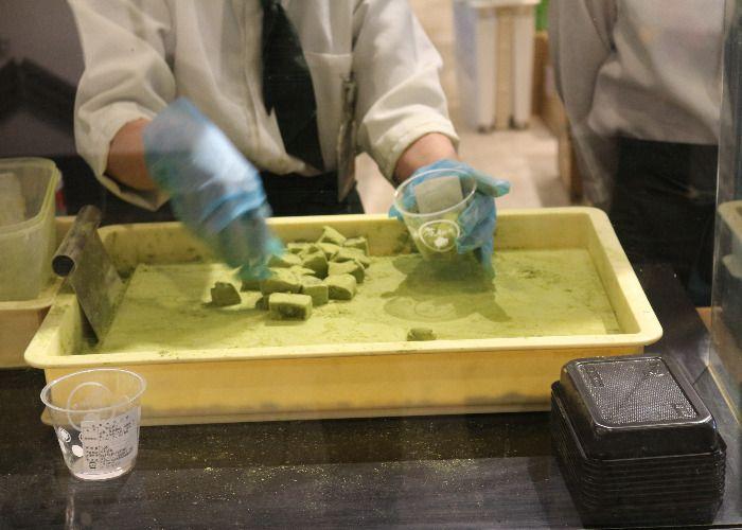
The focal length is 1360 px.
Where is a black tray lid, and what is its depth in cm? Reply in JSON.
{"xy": [634, 408], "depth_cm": 113.4}
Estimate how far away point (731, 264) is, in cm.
129.1
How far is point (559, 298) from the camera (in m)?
1.380
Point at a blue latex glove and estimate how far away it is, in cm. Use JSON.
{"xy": [211, 187], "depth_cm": 126.4}
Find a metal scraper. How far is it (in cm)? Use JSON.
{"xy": [90, 270], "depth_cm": 136.4}
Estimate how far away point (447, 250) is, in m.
1.430
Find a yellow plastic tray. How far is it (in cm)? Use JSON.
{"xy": [359, 361], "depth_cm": 123.1}
